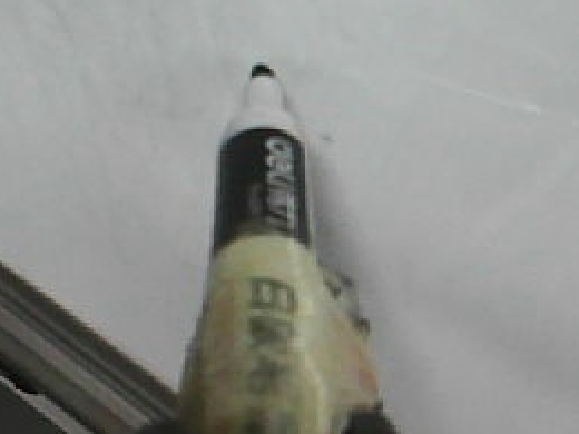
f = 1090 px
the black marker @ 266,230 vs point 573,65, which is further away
Point 573,65
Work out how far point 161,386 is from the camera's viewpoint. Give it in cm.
23.4 centimeters
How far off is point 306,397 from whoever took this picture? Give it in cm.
12.2 centimeters
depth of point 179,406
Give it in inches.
4.9 inches
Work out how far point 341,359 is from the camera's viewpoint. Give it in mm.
138 millimeters
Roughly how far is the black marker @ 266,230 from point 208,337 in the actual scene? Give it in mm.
20 millimeters
